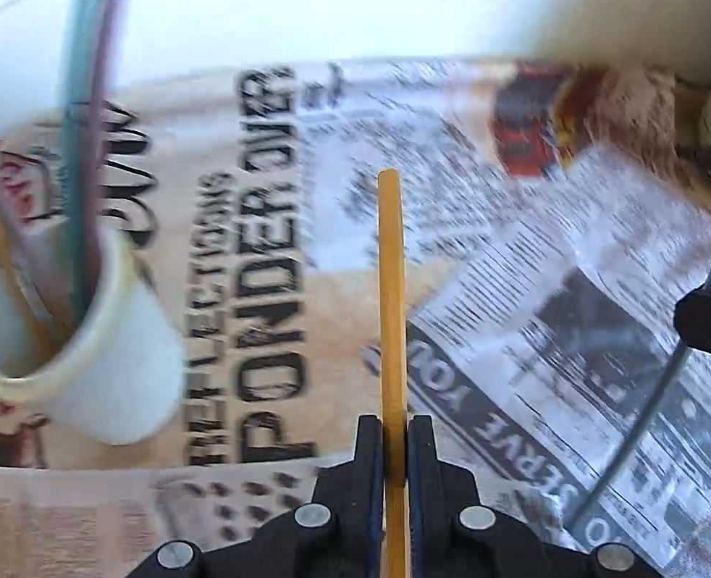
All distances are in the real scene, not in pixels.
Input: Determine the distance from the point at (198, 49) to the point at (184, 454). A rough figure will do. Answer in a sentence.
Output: The Euclidean distance from the point at (198, 49) to the point at (184, 454) measures 29cm.
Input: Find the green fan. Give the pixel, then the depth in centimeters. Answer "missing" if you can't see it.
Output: missing
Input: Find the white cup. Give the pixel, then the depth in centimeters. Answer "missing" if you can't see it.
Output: (85, 345), 14cm
